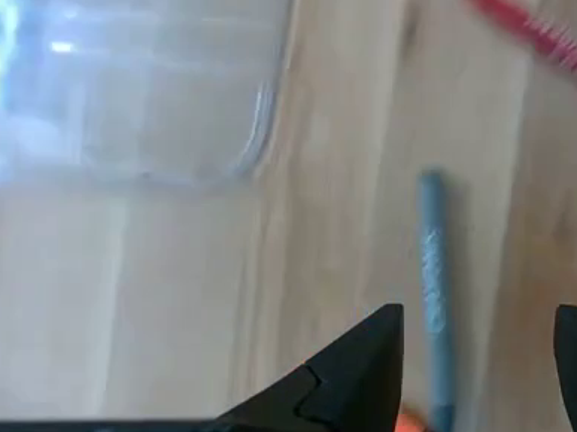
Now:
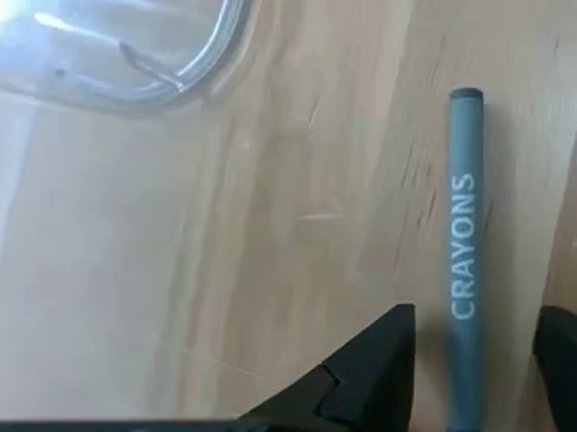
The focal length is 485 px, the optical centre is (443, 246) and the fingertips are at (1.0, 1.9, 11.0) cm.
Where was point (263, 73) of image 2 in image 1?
[286, 165]
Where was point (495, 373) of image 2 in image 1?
[464, 365]
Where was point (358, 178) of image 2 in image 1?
[359, 235]
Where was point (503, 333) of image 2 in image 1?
[466, 339]
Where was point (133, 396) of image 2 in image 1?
[217, 387]
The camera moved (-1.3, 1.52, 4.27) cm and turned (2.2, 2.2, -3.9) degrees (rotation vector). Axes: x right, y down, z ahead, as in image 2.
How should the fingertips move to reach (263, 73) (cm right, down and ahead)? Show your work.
In image 1: (286, 165)
Lens distortion: small
With the camera's turn undone = (286, 165) rotated by (-2.2, -2.2, 3.9) degrees = (272, 172)
Parallax in y = 172 − 73 = 99 px
Pixels from centre = 172 − 246 = -74 px
Depth = (focal length × move down − pixels from centre × move ahead) / parallax = (485 × 1.52 − (-74) × 4.27) / 99 = (737.2 − (-315.98)) / 99 = 1053.18 / 99 = 10.6 cm
Right of the camera = (x − centre x) × depth / focal length = (263 − 443) × 10.6 / 485 = -3.9 cm
Down from the camera = (y − centre y) × depth / focal length = (73 − 246) × 10.6 / 485 = -3.8 cm
From the fingertips = (right, down, depth) − fingertips = (-3.9, -3.8, 10.6) − (1.0, 1.9, 11.0) = (-4.9, -5.7, -0.4) cm
Between the fingers? no
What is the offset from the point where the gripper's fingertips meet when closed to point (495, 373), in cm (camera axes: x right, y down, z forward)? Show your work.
In image 1: (464, 365)
Lens distortion: small
With the camera's turn undone = (464, 365) rotated by (-2.2, -2.2, 3.9) degrees = (437, 385)
Parallax in x = 437 − 495 = -58 px
Pixels from centre = 437 − 443 = -6 px
Depth = (focal length × move right − pixels from centre × move ahead) / parallax = (485 × (-1.3) − (-6) × 4.27) / (-58) = (-630.5 − (-25.62)) / (-58) = -604.88 / (-58) = 10.4 cm
Right of the camera = (x − centre x) × depth / focal length = (495 − 443) × 10.4 / 485 = 1.1 cm
Down from the camera = (y − centre y) × depth / focal length = (373 − 246) × 10.4 / 485 = 2.7 cm
From the fingertips = (right, down, depth) − fingertips = (1.1, 2.7, 10.4) − (1.0, 1.9, 11.0) = (0.1, 0.8, -0.6) cm
Between the fingers? yes
